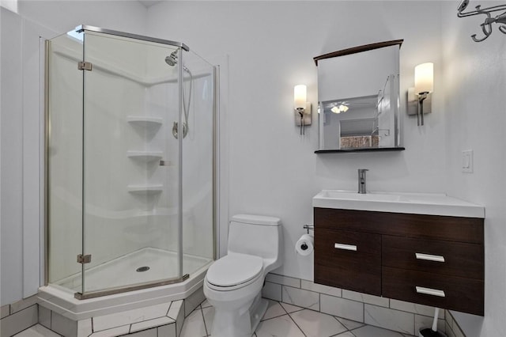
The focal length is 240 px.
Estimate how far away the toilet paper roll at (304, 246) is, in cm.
166.1
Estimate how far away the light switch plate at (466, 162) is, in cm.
125.9
